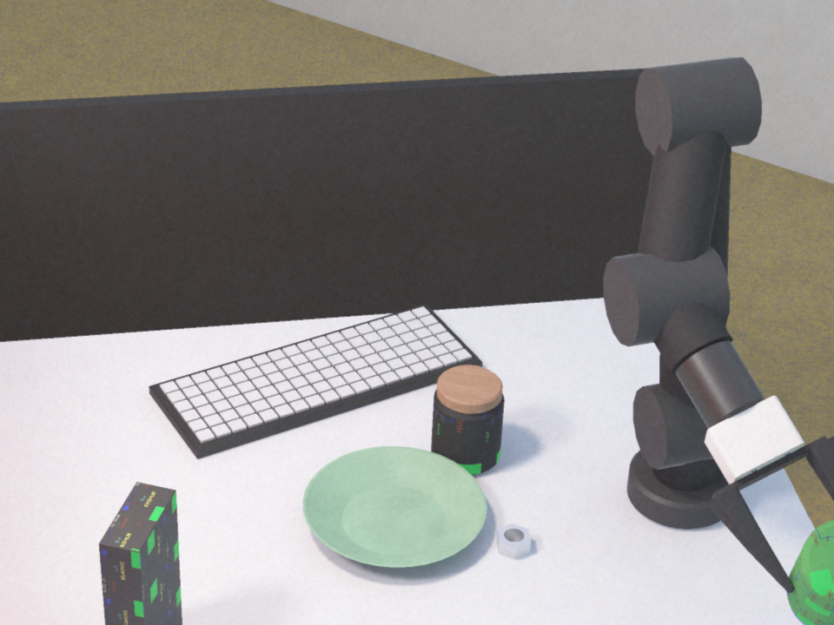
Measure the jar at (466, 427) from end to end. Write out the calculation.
Physical size: about 11.0 cm
Opposite edges: (464, 468), (471, 365)
Size in pixels = sqrt((471 - 464)^2 + (468 - 365)^2) = 103 px
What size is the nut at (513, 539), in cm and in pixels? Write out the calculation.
Physical size: about 3.9 cm
Opposite edges: (513, 523), (513, 559)
Size in pixels = 559 - 523 = 36 px
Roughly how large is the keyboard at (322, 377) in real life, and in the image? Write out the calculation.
Physical size: about 35.7 cm
Opposite edges: (171, 423), (458, 337)
Size in pixels = sqrt((458 - 171)^2 + (423 - 337)^2) = 300 px
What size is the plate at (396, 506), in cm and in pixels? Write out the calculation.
Physical size: about 18.9 cm
Opposite edges: (302, 506), (486, 506)
Size in pixels = 486 - 302 = 184 px
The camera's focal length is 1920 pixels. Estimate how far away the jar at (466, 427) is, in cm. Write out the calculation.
Distance from the camera = focal length * physical size / size in pixels = 1920 * 11.0 / 103 = 205.0 cm
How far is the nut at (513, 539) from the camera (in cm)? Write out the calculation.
Distance from the camera = focal length * physical size / size in pixels = 1920 * 3.9 / 36 = 208.0 cm
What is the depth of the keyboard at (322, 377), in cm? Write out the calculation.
Distance from the camera = focal length * physical size / size in pixels = 1920 * 35.7 / 300 = 228.5 cm
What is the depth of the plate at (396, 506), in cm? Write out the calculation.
Distance from the camera = focal length * physical size / size in pixels = 1920 * 18.9 / 184 = 197.2 cm
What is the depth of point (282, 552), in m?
1.944
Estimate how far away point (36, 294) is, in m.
2.458
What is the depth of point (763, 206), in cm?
422.7
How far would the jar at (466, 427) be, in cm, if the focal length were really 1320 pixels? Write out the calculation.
Distance from the camera = focal length * physical size / size in pixels = 1320 * 11.0 / 103 = 141.0 cm
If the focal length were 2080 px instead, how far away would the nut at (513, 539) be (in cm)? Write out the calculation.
Distance from the camera = focal length * physical size / size in pixels = 2080 * 3.9 / 36 = 225.3 cm
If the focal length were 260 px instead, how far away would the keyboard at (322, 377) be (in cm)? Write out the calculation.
Distance from the camera = focal length * physical size / size in pixels = 260 * 35.7 / 300 = 30.9 cm
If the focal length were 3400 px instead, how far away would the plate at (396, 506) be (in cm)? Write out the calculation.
Distance from the camera = focal length * physical size / size in pixels = 3400 * 18.9 / 184 = 349.2 cm
